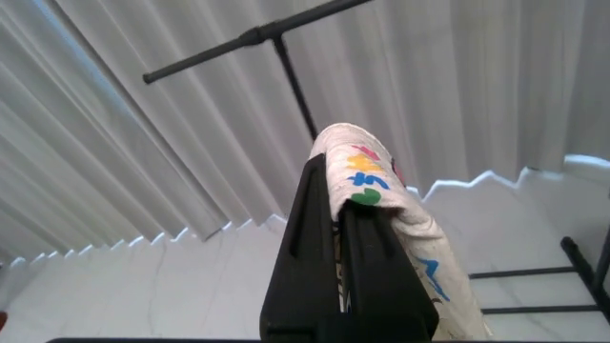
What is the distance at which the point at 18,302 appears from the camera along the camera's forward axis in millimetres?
2308

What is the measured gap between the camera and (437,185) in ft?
5.45

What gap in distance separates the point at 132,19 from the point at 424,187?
1574 mm

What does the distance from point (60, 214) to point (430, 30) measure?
2.61 meters

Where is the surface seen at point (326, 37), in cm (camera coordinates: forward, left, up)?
(124.3, -9.8, 55.8)

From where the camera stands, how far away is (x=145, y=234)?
222.0cm

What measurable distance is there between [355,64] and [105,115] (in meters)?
1.30

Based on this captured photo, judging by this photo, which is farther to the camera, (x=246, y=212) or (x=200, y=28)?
(x=246, y=212)

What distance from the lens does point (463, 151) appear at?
4.873 ft

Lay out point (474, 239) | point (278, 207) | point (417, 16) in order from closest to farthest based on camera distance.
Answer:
point (417, 16) < point (474, 239) < point (278, 207)

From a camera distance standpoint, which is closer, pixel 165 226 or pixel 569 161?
pixel 569 161

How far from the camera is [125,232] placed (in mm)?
2252

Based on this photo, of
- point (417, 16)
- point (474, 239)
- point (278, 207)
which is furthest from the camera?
point (278, 207)

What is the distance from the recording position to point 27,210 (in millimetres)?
2228

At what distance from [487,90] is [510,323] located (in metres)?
0.91

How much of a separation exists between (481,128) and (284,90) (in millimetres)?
925

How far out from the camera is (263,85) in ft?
4.61

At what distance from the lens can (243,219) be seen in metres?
1.99

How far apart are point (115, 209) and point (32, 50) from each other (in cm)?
106.1

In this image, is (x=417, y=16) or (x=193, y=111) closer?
(x=417, y=16)

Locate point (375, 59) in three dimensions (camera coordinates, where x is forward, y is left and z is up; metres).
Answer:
(1.275, -0.302, 0.482)

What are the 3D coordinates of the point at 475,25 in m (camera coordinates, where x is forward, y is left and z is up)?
(1.143, -0.647, 0.564)

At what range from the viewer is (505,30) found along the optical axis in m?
1.13
